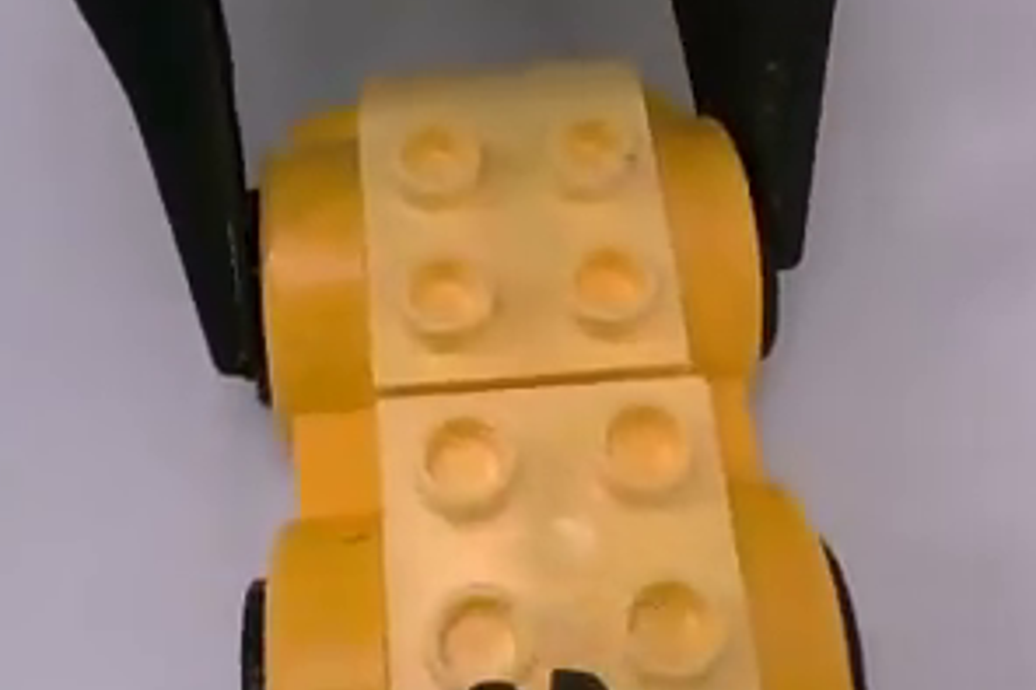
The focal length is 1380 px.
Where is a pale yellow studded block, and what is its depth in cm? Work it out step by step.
Location: (561, 527)
Endpoints: (389, 668), (755, 642)
Apparent size = sqrt((755 - 389)**2 + (668 - 642)**2) = 367 px
Real size ~ 3.2 cm
Distance = focal length * real size / apparent size = 1380 * 3.2 / 367 = 12.0 cm
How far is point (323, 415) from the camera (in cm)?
14.7
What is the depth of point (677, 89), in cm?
19.9
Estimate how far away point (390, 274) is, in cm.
13.9
